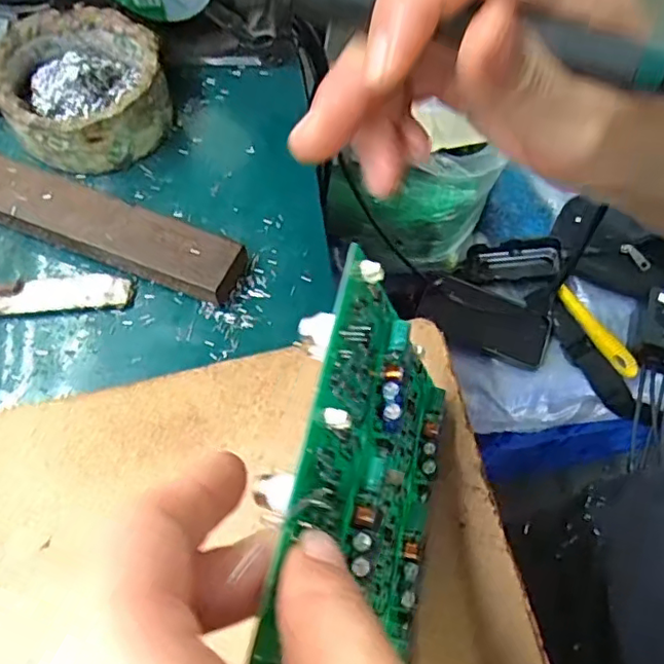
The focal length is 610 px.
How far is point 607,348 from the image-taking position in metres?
0.661

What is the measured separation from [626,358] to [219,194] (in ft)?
1.648

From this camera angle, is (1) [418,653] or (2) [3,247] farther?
(2) [3,247]

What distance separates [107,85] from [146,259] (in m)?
0.120

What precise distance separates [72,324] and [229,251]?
3.17 inches

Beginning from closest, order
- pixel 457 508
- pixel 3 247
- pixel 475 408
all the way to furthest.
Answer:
pixel 457 508, pixel 3 247, pixel 475 408

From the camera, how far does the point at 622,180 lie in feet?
0.631

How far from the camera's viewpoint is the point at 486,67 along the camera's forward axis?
0.139 m

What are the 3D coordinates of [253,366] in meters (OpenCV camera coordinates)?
(-0.033, 0.015, 0.263)

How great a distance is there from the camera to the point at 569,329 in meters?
0.679

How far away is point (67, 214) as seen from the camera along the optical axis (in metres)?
0.305

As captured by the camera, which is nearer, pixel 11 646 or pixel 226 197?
pixel 11 646

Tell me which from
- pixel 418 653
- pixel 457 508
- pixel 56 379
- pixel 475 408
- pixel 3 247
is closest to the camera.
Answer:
pixel 418 653

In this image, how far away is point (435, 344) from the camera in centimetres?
26.5

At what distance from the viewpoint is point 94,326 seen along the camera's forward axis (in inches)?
11.56

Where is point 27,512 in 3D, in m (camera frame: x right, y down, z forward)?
(-0.115, 0.068, 0.239)

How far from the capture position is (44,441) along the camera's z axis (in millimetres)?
251

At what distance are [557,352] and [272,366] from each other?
0.499 meters

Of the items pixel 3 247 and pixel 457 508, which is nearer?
pixel 457 508

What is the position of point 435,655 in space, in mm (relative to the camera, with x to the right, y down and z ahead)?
(35, 110, 203)

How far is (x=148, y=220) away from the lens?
0.300 metres

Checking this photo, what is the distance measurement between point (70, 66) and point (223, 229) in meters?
0.115

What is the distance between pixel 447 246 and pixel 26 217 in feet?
1.415
